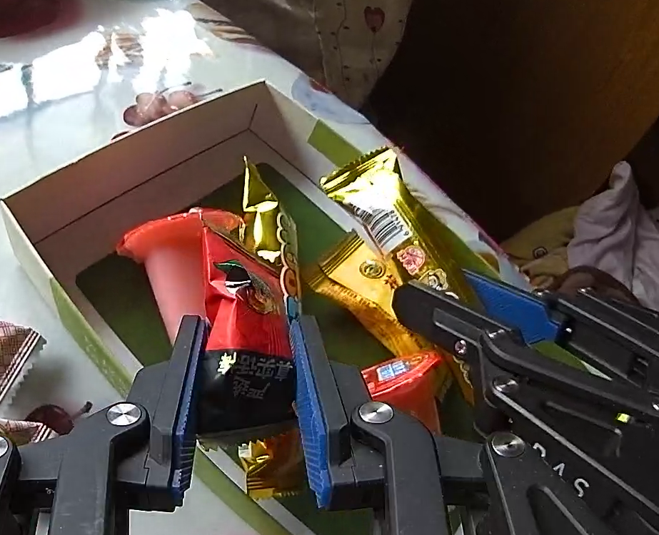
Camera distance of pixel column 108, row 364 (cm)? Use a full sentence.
Pixel column 108, row 364 sits 12.1 cm from the camera.
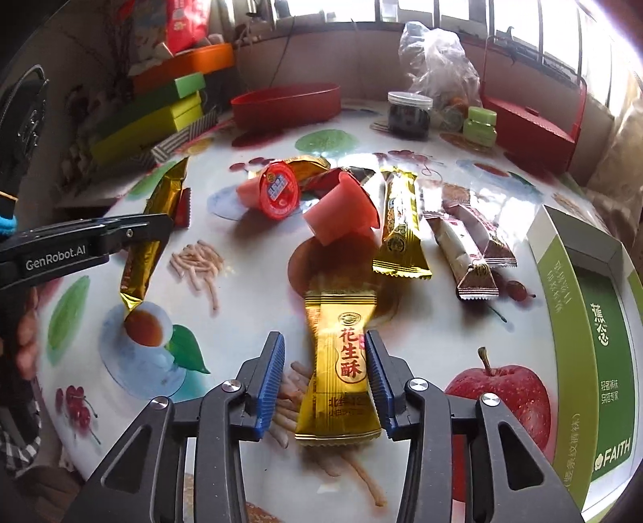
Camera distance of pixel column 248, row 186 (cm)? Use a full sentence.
Pixel column 248, row 186 sits 18.5 cm from the camera.
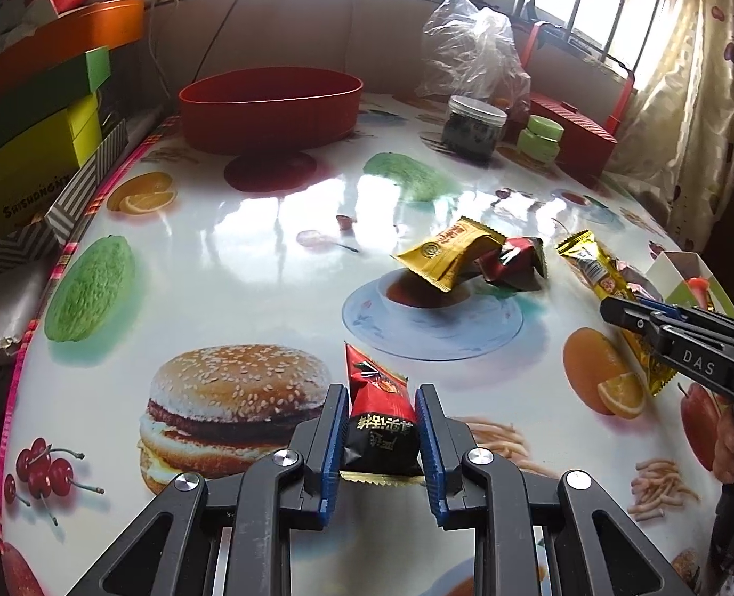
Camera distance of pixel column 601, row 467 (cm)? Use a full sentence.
Pixel column 601, row 467 sits 12.9 cm from the camera.
